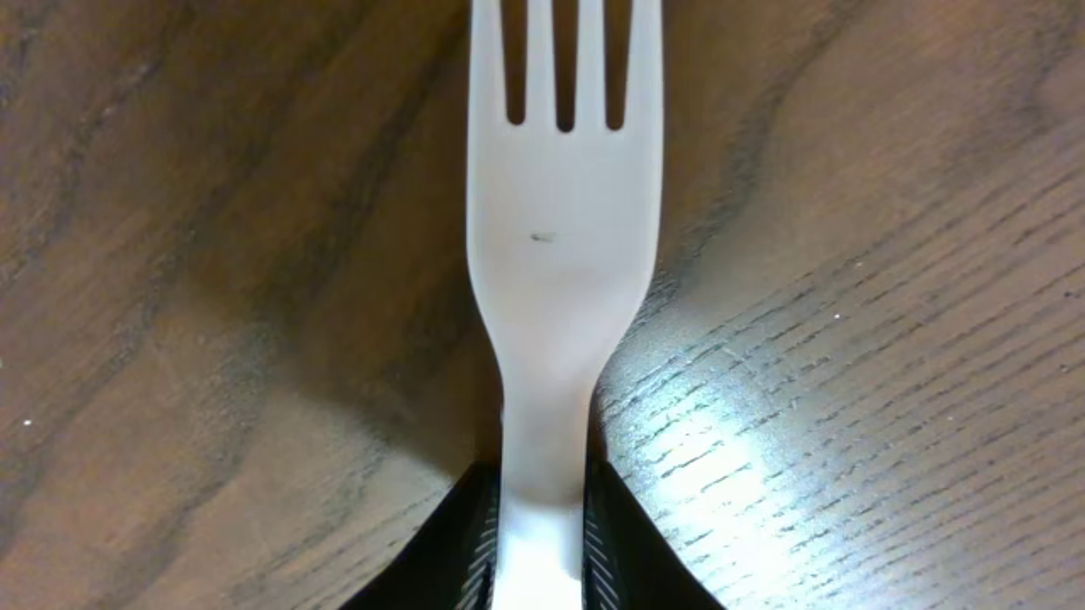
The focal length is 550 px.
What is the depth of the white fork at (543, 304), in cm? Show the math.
Real span ≈ 2.3 cm
Edge pixels: (478, 304), (639, 304)
Apparent span = 639 − 478 = 161 px
Depth = focal length × real span / apparent span = 550 × 2.3 / 161 = 7.9 cm
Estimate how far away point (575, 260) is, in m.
0.076
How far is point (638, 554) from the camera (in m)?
0.066
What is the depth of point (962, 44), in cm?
6.8
